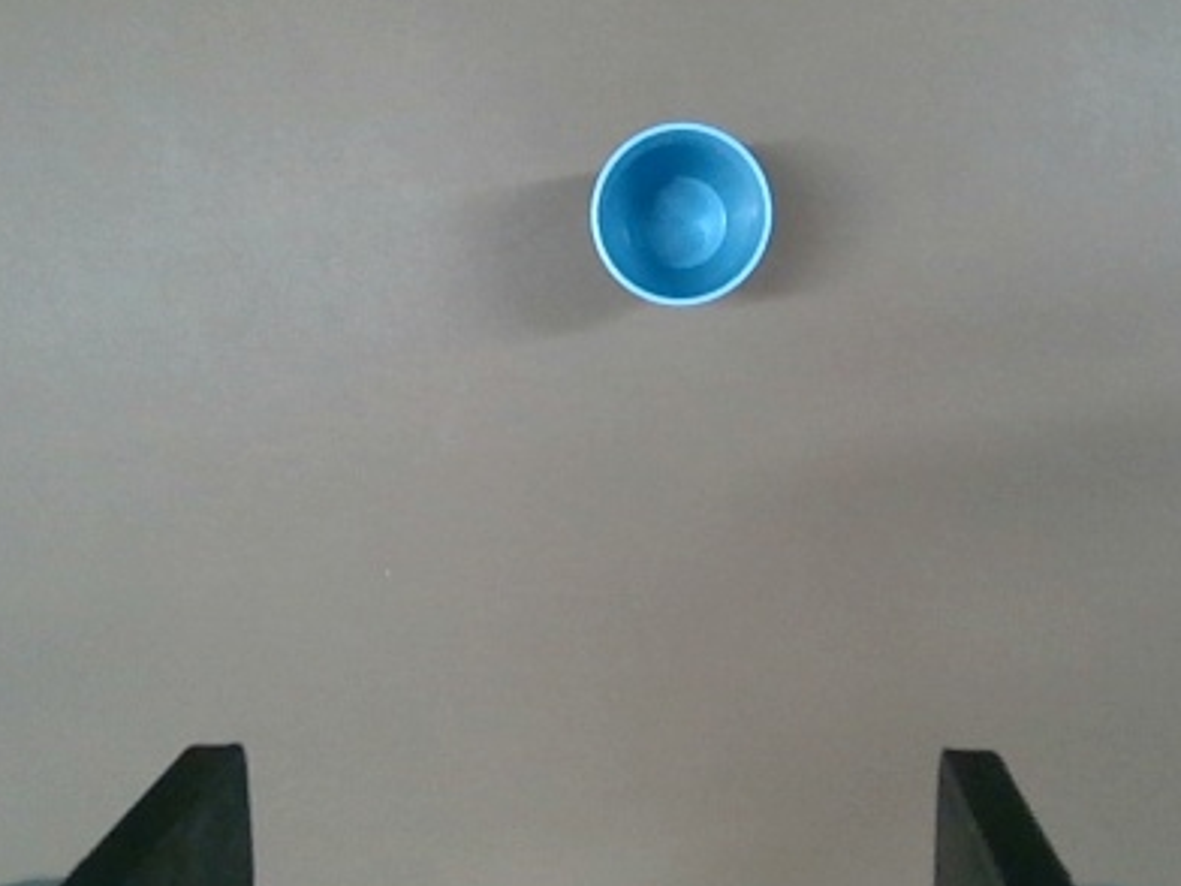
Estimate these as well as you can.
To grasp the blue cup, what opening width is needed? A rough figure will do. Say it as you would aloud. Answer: Eighty-six millimetres.
